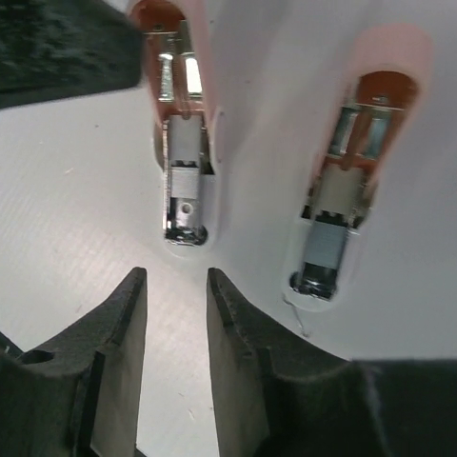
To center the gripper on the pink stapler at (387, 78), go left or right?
Compared with the jaws, the pink stapler at (387, 78) is off to the right.
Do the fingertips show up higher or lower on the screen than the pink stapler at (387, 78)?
In the image, the fingertips appear lower than the pink stapler at (387, 78).
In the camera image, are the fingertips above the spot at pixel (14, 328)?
Yes.
